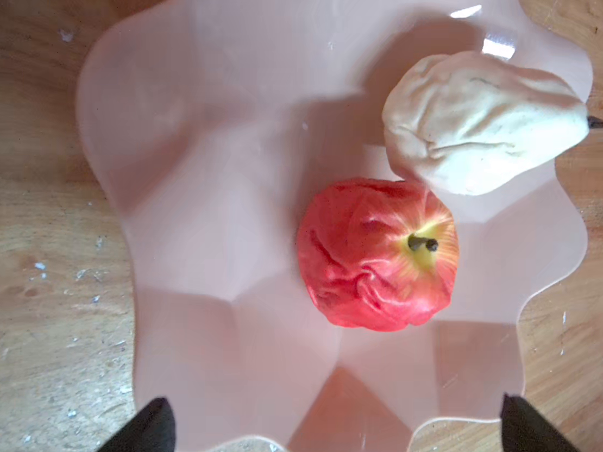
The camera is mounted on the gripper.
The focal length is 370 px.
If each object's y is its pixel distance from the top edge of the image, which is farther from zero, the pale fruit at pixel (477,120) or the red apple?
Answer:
the red apple
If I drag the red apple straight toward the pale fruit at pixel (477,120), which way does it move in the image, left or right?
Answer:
right
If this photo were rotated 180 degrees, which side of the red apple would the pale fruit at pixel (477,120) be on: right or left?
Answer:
left
